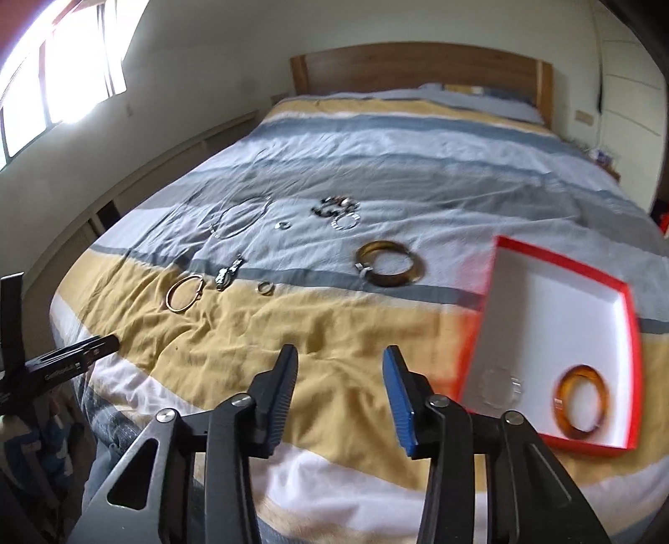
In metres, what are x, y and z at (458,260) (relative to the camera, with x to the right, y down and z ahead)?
(0.143, -0.030, 0.289)

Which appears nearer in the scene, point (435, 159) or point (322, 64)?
point (435, 159)

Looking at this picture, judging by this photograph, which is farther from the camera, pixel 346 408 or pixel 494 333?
pixel 494 333

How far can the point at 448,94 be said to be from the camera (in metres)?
1.097

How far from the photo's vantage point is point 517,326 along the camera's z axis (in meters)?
0.217

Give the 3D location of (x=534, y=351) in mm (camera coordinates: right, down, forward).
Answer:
(190, 65, 194)

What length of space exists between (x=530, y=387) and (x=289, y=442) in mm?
216

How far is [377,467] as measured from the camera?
15.1 centimetres

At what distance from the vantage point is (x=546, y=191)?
38.0 cm

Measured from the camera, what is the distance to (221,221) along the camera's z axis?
440 mm

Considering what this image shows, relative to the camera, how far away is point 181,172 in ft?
4.346

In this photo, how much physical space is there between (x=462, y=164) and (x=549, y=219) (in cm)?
26.5

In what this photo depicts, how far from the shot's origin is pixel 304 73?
1406 millimetres

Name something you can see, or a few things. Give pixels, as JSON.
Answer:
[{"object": "brown bangle", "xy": [392, 281]}, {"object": "wooden headboard", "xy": [418, 66]}, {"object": "amber bangle", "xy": [559, 397]}, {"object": "red box", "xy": [633, 335]}, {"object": "clear bracelet", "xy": [502, 384]}]

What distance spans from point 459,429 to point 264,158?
0.819 metres

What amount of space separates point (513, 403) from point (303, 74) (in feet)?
6.917

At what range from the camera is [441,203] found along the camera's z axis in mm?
382

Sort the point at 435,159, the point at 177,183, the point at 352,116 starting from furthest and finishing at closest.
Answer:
the point at 352,116 → the point at 177,183 → the point at 435,159
